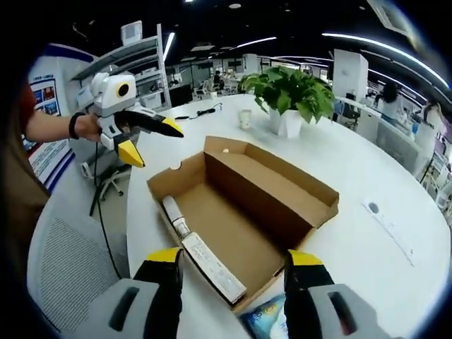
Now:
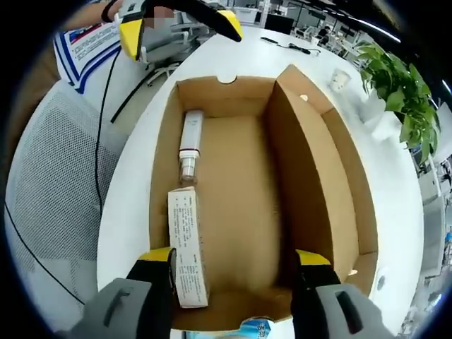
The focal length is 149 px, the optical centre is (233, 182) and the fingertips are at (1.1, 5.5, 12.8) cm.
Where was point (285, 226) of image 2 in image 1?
[266, 229]
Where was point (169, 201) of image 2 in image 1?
[185, 245]
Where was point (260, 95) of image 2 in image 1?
[200, 166]
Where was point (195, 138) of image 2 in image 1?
[177, 210]
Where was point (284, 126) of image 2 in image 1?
[225, 176]
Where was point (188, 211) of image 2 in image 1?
[199, 244]
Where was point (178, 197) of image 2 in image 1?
[189, 240]
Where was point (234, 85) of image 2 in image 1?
[182, 168]
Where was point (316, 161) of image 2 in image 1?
[256, 184]
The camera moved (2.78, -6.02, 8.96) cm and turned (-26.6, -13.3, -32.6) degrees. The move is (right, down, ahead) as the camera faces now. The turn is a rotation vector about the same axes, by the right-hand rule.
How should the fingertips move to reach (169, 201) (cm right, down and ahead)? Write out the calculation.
Match in image 1: (185, 245)
Lens distortion: small
With the camera's turn undone = (185, 245) rotated by (26.6, 13.3, 32.6) degrees = (216, 152)
Parallax in y = 152 - 201 = -49 px
Pixels from centre = 152 - 182 = -30 px
Depth = (focal length · move down - pixels from centre · move ahead) / parallax = (149 · (-6.02) - (-30) · 8.96) / (-49) = (-896.98 - (-268.8)) / (-49) = -628.18 / (-49) = 12.8 cm
Right of the camera ≈ -5.9 cm
Down from the camera ≈ 1.8 cm
Offset = (right, down, depth) - fingertips = (-5.9, 1.8, 12.8) - (1.1, 5.5, 12.8) = (-7.0, -3.7, 0.0) cm
Would the fingertips close on that exact spot? no
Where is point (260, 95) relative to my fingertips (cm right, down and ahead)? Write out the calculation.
Match in image 1: (200, 166)
Lens distortion: too large to triangulate
Depth by eye ≈ 20.9 cm
Right of the camera ≈ 4.5 cm
Down from the camera ≈ -14.0 cm
Offset = (right, down, depth) - fingertips = (4.5, -14.0, 20.9) - (1.1, 5.5, 12.8) = (3.4, -19.5, 8.1) cm
Would the fingertips close on that exact spot? no
